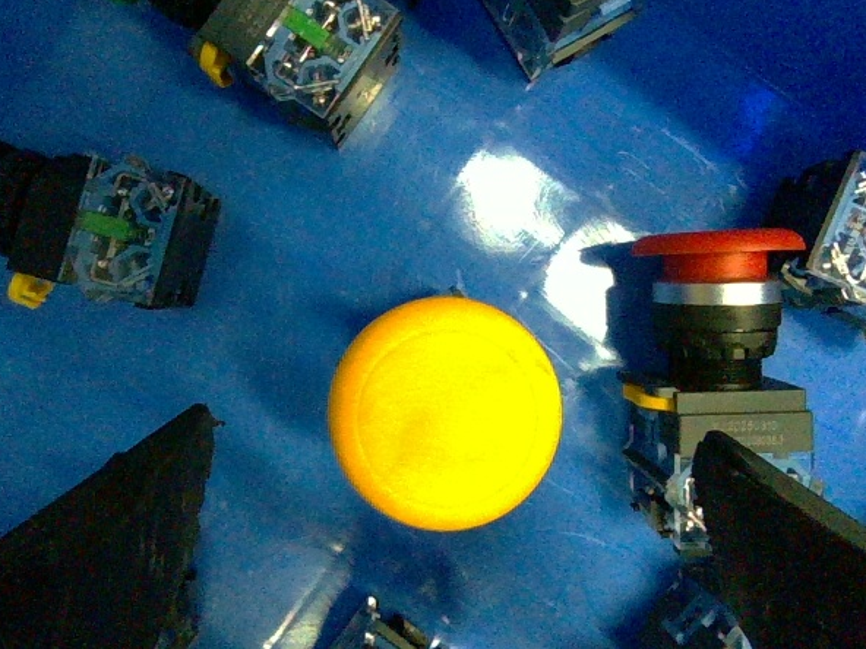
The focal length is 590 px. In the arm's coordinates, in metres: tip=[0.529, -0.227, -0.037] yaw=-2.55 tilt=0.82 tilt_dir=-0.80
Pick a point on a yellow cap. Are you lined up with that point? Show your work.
Yellow cap: at (443, 410)
Where the gripper would land if it went straight down: (449, 429)
Error right in the image ≈ 0.000 m
Error up in the image ≈ 0.002 m
Image right, in the arm's axes = (cos(yaw), sin(yaw)) = (cos(-2.55), sin(-2.55)) = (-0.830, -0.558)
Image up, in the arm's axes = (-sin(yaw), cos(yaw)) = (0.558, -0.830)
Move = error right * image right + error up * image up = 0.000 * (-0.830, -0.558) + 0.002 * (0.558, -0.830) = (0.001, -0.002) m
Target = tip + move = (0.529, -0.227) + (0.001, -0.002) = (0.530, -0.229) m
Length of the move = sqrt(0.001^2 + (-0.002)^2) = 0.002 m
Lined up (within 0.02 m)? 0.002 < 0.02, so yes
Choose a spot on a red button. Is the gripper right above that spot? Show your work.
Red button: at (717, 260)
Where the gripper would land if it went straight down: (449, 429)
Error right in the image ≈ 0.059 m
Error up in the image ≈ 0.041 m
Image right, in the arm's axes = (cos(yaw), sin(yaw)) = (cos(-2.55), sin(-2.55)) = (-0.830, -0.558)
Image up, in the arm's axes = (-sin(yaw), cos(yaw)) = (0.558, -0.830)
Move = error right * image right + error up * image up = 0.059 * (-0.830, -0.558) + 0.041 * (0.558, -0.830) = (-0.026, -0.067) m
Target = tip + move = (0.529, -0.227) + (-0.026, -0.067) = (0.503, -0.294) m
Length of the move = sqrt((-0.026)^2 + (-0.067)^2) = 0.072 m
Lined up (within 0.02 m)? 0.072 >= 0.02, so no
